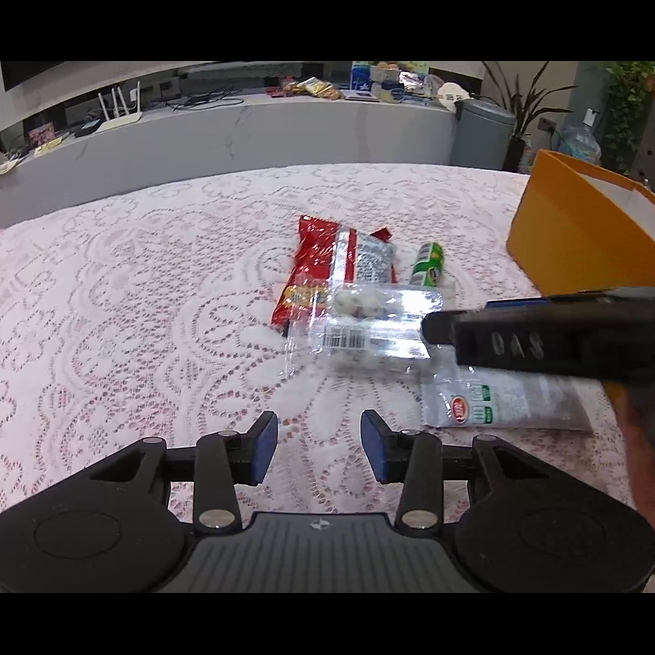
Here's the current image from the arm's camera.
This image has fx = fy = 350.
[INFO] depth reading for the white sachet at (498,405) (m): 0.198
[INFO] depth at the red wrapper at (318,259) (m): 0.253
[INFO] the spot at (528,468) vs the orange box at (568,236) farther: orange box at (568,236)
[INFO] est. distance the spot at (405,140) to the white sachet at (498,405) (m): 1.498
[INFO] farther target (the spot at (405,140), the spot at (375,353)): spot at (405,140)
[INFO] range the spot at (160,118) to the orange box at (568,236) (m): 1.429
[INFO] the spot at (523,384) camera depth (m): 0.210
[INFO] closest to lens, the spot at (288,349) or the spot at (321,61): spot at (288,349)
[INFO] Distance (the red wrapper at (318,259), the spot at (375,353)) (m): 0.089
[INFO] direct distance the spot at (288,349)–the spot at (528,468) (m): 0.172
